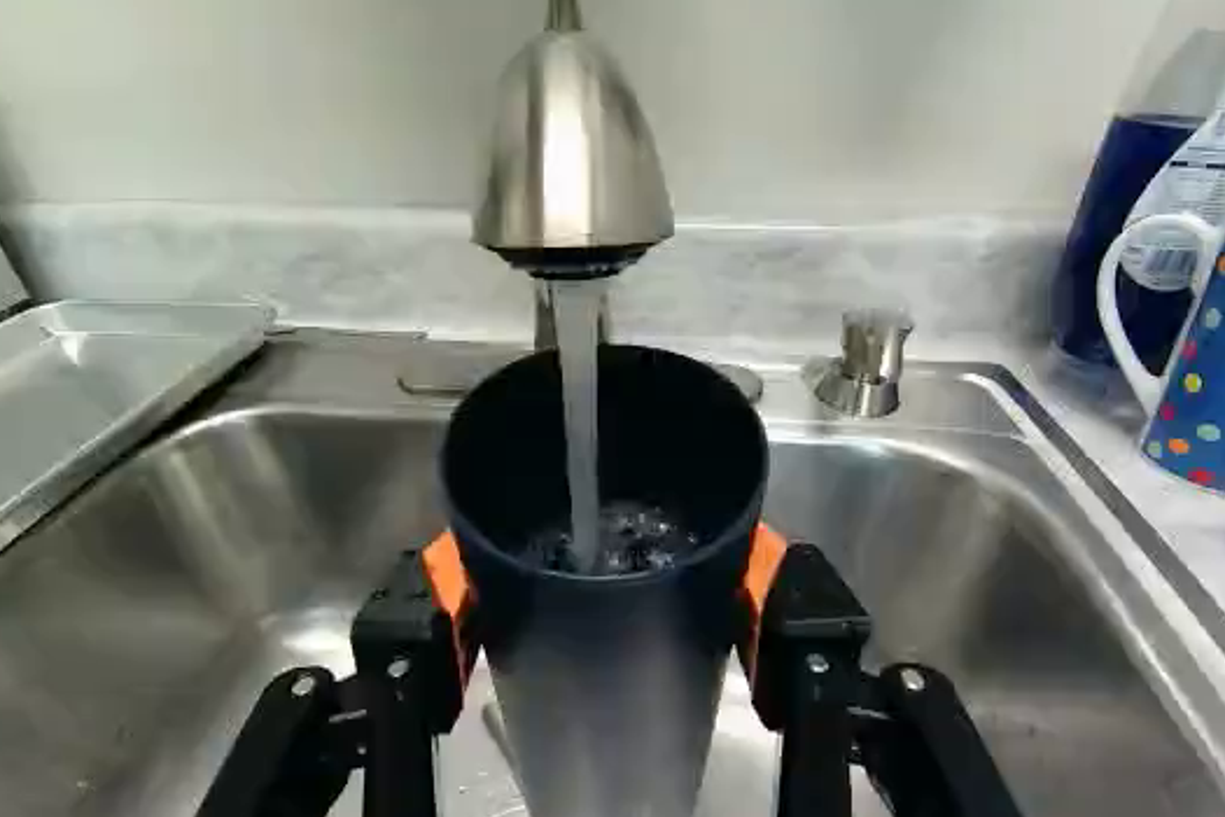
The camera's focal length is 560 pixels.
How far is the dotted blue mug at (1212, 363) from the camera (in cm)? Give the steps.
Physical span ≈ 13.9 cm
Edge pixels: (1212, 225), (1212, 489)
Span in the image = 489 − 225 = 264 px
Depth = focal length × physical span / span in the image = 560 × 13.9 / 264 = 29.5 cm
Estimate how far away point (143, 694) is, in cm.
34.6
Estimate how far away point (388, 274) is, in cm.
46.0
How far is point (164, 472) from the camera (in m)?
0.360
